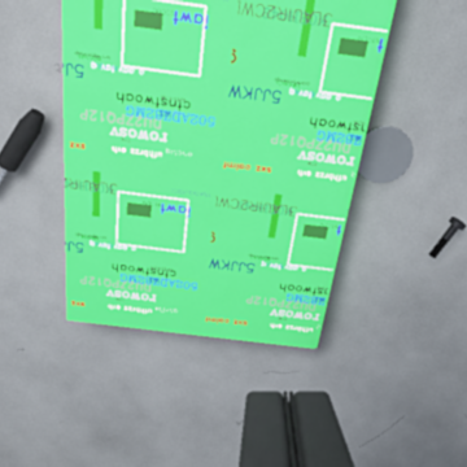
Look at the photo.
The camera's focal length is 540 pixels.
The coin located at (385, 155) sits 136 millimeters from the gripper's fingertips.
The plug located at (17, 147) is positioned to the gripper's left.
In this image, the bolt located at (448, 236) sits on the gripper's right.
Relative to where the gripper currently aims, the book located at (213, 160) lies 22 millimeters to the left and 34 millimeters up.
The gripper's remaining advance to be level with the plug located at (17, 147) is 118 millimeters.
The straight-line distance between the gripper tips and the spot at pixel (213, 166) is 113 millimeters.
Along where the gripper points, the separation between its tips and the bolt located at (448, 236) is 118 millimeters.
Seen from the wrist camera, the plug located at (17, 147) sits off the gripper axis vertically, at 37 millimeters up.
